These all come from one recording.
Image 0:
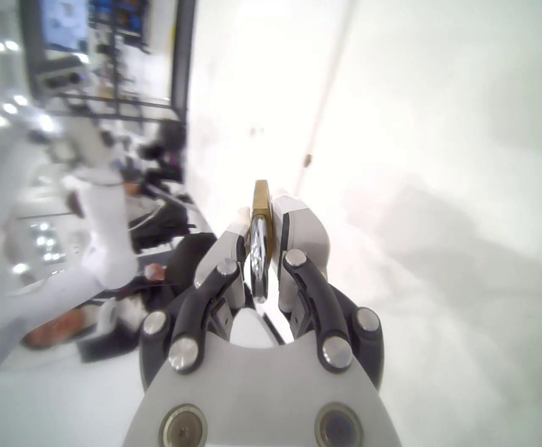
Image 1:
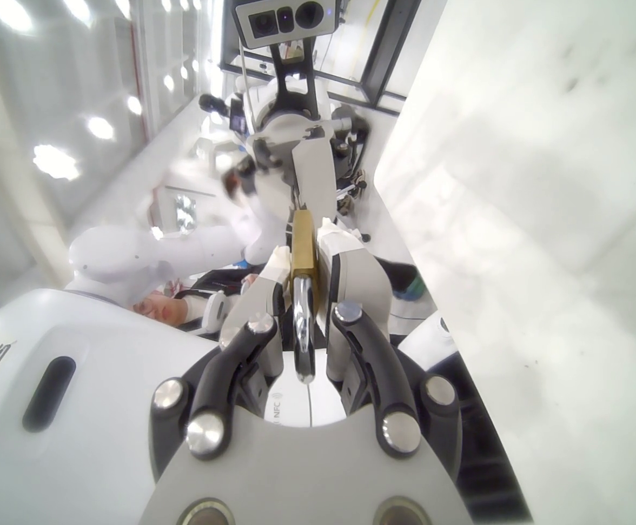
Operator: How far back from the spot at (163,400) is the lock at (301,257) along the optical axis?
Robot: 1.1 inches
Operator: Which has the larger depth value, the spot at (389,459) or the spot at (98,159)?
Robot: the spot at (98,159)
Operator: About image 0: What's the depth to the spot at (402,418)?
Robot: 6.4 inches
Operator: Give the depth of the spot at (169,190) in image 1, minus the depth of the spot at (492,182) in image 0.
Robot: 168.6 inches
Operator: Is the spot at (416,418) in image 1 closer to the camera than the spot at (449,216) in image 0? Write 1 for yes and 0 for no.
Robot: 1
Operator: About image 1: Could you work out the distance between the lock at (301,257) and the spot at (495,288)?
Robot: 9.4 inches
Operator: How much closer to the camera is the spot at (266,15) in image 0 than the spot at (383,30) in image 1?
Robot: 35.9 inches
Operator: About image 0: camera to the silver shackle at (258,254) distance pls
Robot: 3.8 inches
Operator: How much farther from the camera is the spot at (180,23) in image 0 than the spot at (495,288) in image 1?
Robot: 31.4 inches
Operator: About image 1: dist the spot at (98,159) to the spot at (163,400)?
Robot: 201.8 inches
